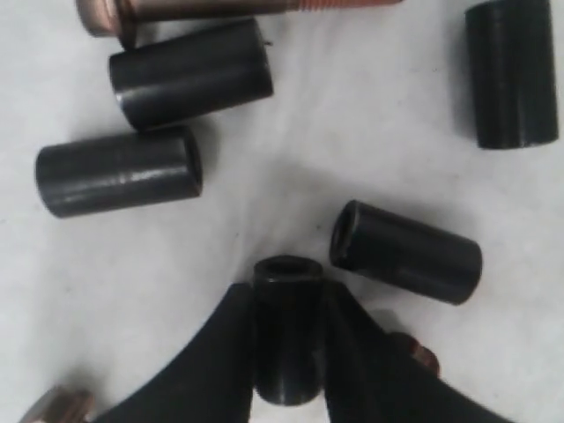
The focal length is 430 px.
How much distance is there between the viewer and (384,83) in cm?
11.3

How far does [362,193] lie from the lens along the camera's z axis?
0.388 feet

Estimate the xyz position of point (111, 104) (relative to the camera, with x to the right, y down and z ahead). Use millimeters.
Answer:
(-42, -23, 110)

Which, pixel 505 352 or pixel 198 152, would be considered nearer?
pixel 198 152

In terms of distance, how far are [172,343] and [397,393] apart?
7.5 cm

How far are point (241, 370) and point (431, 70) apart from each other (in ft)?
0.284

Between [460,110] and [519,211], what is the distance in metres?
0.034

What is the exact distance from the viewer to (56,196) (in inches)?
3.80

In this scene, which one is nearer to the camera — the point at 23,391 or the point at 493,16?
the point at 493,16

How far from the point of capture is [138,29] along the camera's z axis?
0.106m

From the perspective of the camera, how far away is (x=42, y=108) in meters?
0.109

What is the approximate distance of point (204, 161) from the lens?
4.49 inches

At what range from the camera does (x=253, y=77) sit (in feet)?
0.313

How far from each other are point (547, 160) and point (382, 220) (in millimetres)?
51

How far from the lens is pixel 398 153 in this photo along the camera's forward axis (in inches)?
4.59

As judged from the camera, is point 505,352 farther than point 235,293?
Yes

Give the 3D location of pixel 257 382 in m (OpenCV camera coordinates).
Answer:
(-0.005, 0.047, 0.111)

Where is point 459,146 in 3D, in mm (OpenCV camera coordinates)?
(49, -13, 117)

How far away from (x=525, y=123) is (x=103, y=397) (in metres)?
0.134

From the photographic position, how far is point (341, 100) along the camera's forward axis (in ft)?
0.371
